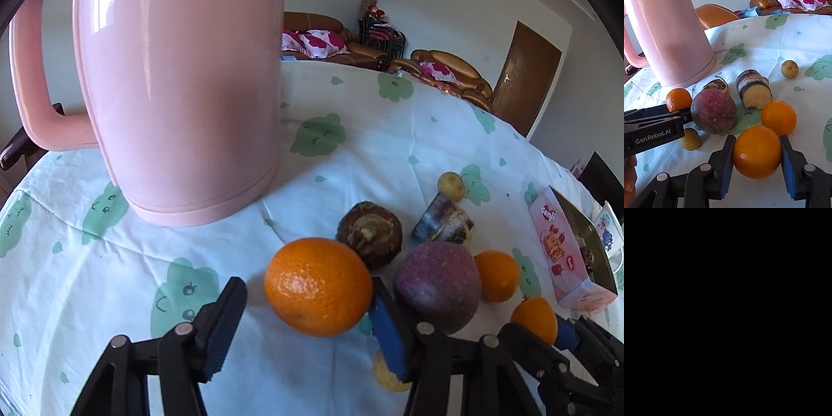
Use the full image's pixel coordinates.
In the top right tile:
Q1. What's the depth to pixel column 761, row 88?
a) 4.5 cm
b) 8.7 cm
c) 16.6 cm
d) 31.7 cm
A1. c

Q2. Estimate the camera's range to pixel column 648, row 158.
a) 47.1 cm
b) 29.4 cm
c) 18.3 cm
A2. c

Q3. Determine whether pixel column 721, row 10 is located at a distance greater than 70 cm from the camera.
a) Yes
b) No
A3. a

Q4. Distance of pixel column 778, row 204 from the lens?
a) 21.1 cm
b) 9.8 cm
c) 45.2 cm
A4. b

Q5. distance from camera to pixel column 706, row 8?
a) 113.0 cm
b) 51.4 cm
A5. a

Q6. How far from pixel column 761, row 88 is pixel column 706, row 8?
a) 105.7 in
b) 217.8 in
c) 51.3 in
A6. c

